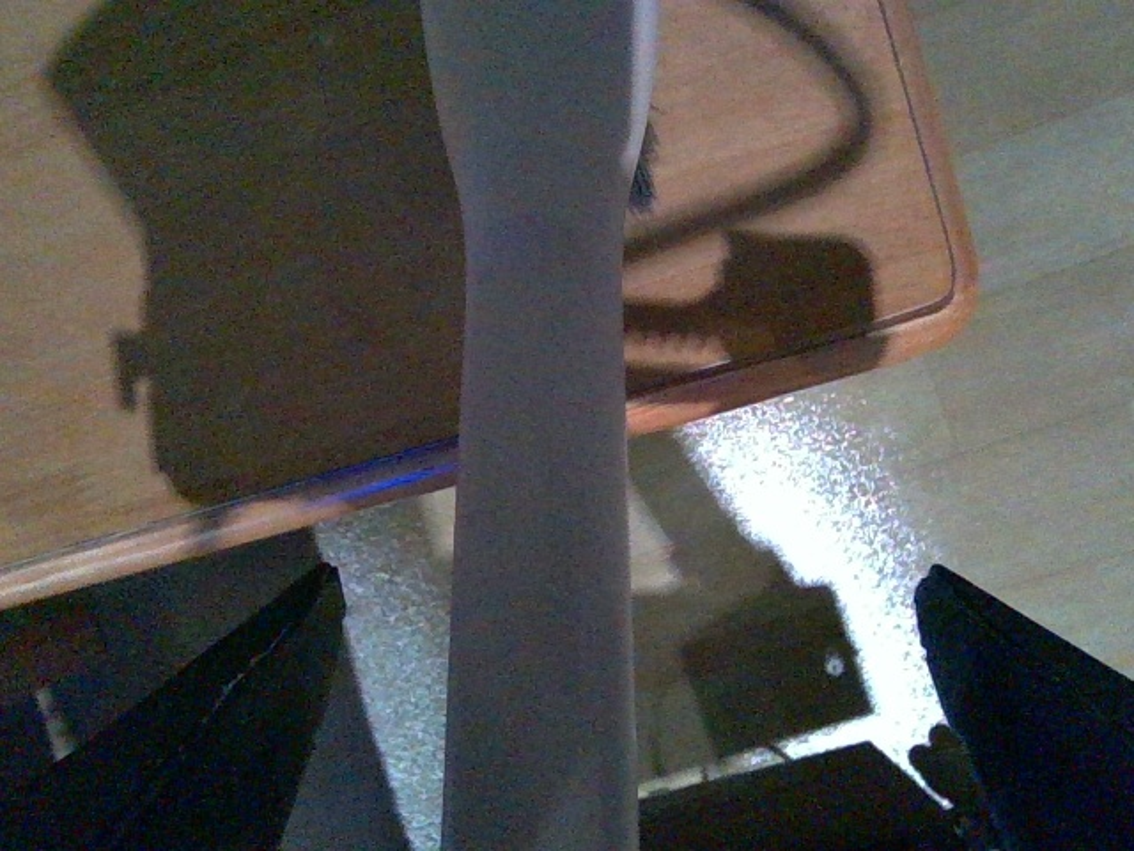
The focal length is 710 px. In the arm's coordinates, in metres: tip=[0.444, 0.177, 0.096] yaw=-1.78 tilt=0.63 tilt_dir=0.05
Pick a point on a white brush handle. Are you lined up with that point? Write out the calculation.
White brush handle: pixel (535, 445)
Spot straight below the gripper: (622, 592)
Offset right in the picture ≈ -0.012 m
Offset up in the picture ≈ 0.020 m
Picture right, in the arm's axes = (cos(yaw), sin(yaw)) = (cos(-1.78), sin(-1.78)) = (-0.208, -0.978)
Picture up, in the arm's axes = (-sin(yaw), cos(yaw)) = (0.978, -0.208)
Move = offset right · picture right + offset up · picture up = -0.012 · (-0.208, -0.978) + 0.020 · (0.978, -0.208) = (0.022, 0.008) m
Target = tip + move = (0.444, 0.177) + (0.022, 0.008) = (0.466, 0.185) m
Distance to move = √(0.022² + 0.008²) = 0.023 m
Lined up (within 0.02 m)? 0.023 ≥ 0.02, so no
